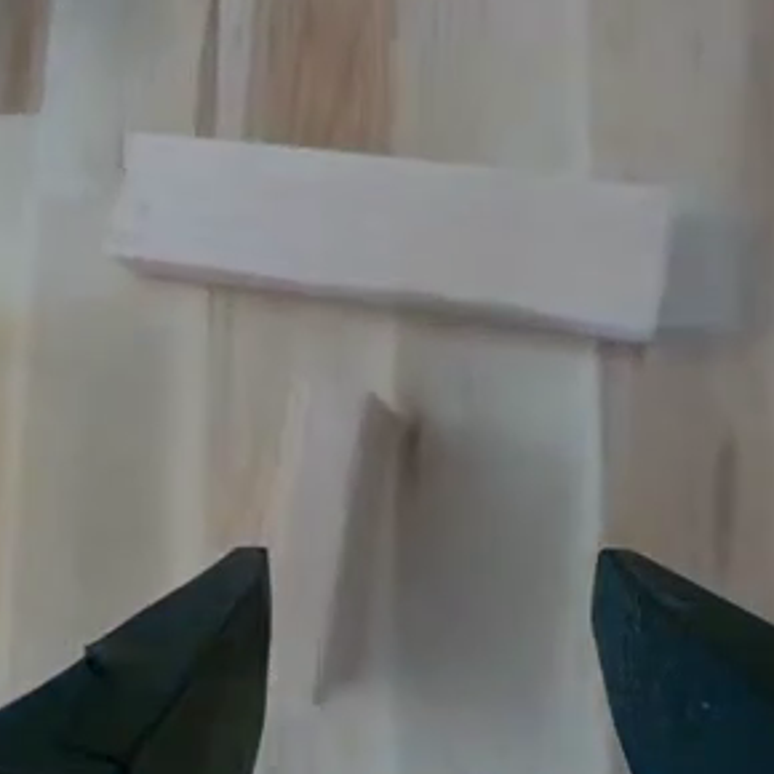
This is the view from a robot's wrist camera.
At its longest, the pale natural wood bar measures roughly 12.0 centimetres.
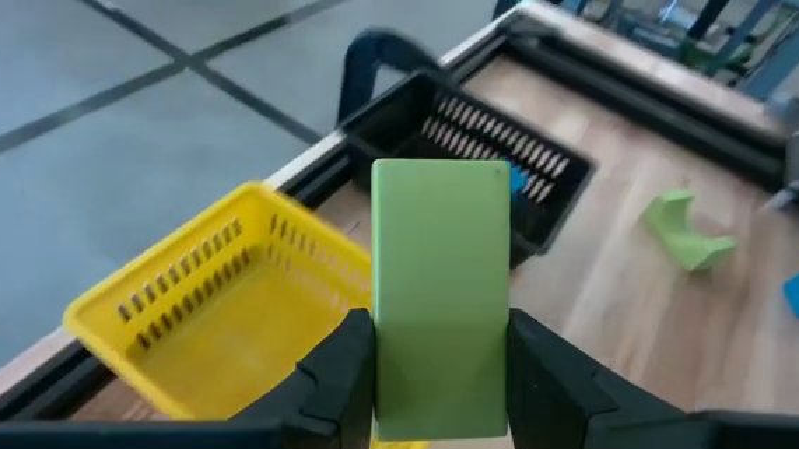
At its longest, the light green bar block measures roughly 6.3 centimetres.
